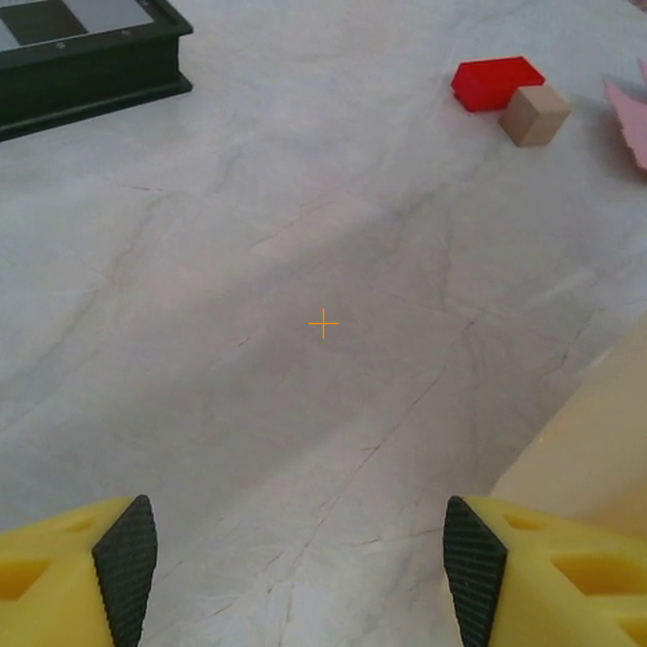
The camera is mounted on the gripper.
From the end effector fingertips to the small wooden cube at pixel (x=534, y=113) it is 0.370 metres.
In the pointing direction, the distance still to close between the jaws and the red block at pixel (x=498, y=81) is 0.361 metres.
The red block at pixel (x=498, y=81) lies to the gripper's right.
